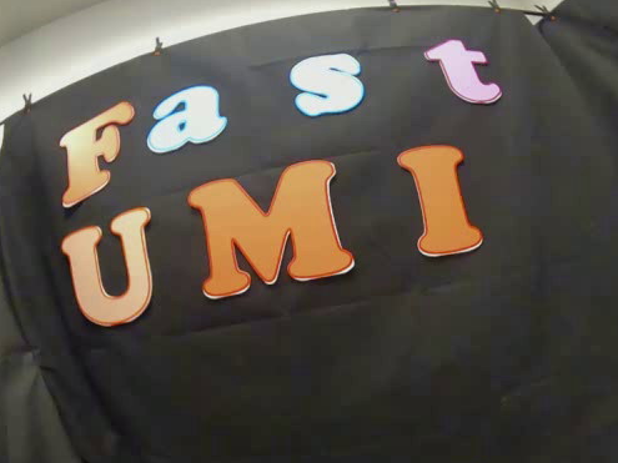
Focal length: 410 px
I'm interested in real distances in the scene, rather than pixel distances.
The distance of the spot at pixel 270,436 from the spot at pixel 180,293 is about 494mm.
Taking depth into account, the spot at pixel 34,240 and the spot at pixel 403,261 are 1183mm apart.
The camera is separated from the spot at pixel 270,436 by 938mm.
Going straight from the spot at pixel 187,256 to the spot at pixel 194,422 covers 518mm.
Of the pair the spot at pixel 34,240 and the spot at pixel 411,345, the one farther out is the spot at pixel 34,240.
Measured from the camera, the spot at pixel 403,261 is 1028mm away.
